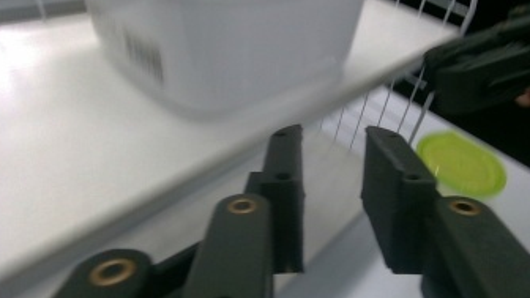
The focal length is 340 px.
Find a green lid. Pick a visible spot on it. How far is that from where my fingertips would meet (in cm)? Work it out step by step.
Where the fingertips would meet: pixel (341, 170), depth: about 11.2 cm
Green lid: pixel (467, 167), depth: about 41.0 cm
Ahead = object depth - fingertip depth = 41.0 - 11.2 = 29.8 cm
Right of the fingertips: about 17.8 cm
Down from the fingertips: about 0.2 cm
Total distance = sqrt(ahead^2 + right^2 + down^2) = sqrt(29.8^2 + 17.8^2 + 0.2^2) = 34.7 cm
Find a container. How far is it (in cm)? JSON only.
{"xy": [218, 40], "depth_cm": 13.5}
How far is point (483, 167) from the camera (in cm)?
40.9
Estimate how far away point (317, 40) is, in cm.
17.3
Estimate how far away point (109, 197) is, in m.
0.118
